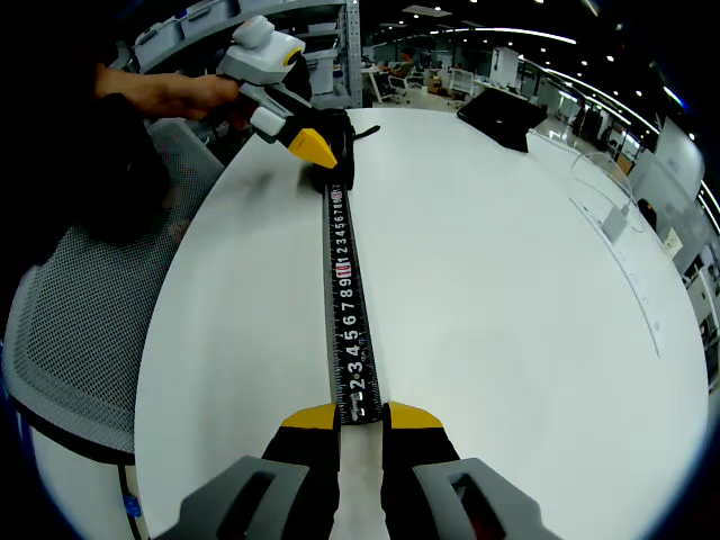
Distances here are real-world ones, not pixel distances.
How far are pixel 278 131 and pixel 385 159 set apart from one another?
16.2 cm

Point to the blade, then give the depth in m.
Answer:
[347,303], 0.152 m

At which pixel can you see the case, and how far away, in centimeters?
[342,141], 21.5 centimeters

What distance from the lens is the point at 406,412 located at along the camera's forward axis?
0.091 meters

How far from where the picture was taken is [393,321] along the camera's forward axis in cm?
16.0

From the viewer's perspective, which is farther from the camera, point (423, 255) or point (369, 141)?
point (369, 141)

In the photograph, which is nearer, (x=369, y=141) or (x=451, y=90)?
(x=369, y=141)

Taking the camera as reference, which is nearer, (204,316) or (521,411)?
(521,411)

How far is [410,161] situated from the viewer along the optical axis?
0.294 m

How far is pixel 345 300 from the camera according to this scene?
153mm

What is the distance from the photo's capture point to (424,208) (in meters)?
0.230

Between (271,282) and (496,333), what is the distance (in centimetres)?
17.7

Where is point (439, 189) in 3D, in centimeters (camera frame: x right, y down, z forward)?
(8.9, -11.3, 25.3)

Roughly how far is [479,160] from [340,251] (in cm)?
30.1

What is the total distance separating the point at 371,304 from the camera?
0.552ft

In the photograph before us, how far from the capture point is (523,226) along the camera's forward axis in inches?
8.67

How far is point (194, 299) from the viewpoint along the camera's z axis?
0.172 metres

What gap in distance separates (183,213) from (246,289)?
0.213 metres

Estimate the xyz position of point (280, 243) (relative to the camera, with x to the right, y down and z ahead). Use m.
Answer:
(-0.075, -0.039, 0.205)
